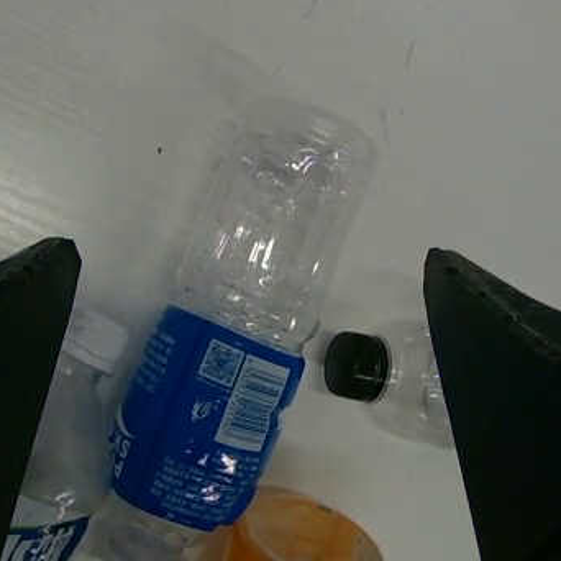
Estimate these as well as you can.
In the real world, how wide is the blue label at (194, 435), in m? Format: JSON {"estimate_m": 0.058}
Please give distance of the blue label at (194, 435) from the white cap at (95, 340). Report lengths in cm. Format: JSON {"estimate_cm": 4.9}
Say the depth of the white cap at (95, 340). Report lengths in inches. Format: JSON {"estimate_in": 9.0}
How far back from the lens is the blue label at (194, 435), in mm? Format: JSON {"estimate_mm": 228}
